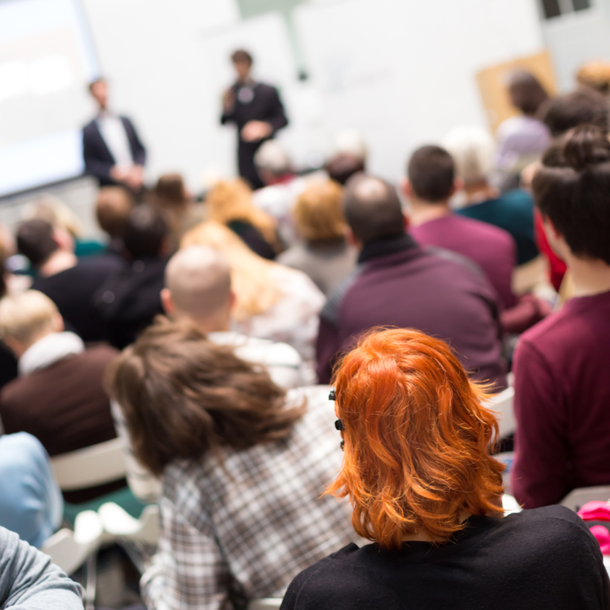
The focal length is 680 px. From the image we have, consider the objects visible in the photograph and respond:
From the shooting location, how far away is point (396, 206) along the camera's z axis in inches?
95.7

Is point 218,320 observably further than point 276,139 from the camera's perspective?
No

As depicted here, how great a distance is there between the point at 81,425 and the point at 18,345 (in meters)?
0.42

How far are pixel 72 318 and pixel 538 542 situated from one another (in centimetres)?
301

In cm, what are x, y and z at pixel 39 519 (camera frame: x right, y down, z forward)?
(-69, 56, 178)

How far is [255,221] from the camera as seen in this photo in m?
4.12

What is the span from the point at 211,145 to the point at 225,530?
22.9ft

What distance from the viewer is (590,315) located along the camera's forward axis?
1.40 meters

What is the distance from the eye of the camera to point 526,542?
0.90 metres

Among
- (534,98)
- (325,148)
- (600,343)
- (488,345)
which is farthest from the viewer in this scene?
(325,148)

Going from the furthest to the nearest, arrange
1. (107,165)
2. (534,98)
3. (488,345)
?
1. (107,165)
2. (534,98)
3. (488,345)

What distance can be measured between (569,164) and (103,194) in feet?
10.5

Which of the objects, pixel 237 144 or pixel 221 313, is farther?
pixel 237 144

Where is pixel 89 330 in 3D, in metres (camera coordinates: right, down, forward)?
(-1.13, 0.13, 3.58)

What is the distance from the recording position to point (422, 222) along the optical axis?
2895mm

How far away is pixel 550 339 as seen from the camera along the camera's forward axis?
1.41 meters

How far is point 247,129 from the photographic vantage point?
625 centimetres

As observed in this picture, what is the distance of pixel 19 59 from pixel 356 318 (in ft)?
19.7

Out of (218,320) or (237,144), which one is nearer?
(218,320)

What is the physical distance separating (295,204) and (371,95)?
347cm

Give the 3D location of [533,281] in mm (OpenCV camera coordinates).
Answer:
(1135, -116, 3381)

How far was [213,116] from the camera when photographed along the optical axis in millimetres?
7848

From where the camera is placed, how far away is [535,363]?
141cm
